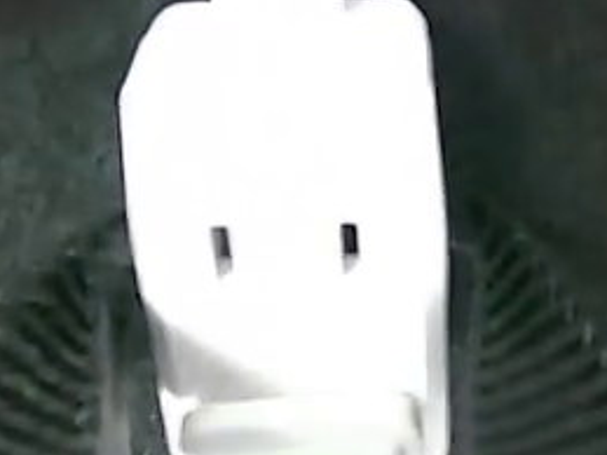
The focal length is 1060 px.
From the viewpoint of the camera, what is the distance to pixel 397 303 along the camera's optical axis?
0.103 meters

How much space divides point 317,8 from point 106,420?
1.65 inches

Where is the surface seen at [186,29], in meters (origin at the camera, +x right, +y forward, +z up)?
(-0.011, 0.097, 0.018)

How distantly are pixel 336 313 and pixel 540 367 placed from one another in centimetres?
2.0

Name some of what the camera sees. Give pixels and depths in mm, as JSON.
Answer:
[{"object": "socket", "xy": [284, 212], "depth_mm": 100}]

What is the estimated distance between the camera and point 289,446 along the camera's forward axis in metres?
0.104

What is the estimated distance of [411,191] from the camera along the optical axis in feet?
0.325

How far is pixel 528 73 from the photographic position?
11.6 cm

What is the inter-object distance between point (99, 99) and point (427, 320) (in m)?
0.044

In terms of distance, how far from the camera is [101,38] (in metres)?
0.114

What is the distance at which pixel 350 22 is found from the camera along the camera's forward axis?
0.313 feet

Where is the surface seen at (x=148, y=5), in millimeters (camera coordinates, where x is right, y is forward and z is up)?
(-17, 112, 24)

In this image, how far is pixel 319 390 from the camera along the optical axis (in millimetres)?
107

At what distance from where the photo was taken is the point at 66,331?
10.7 cm
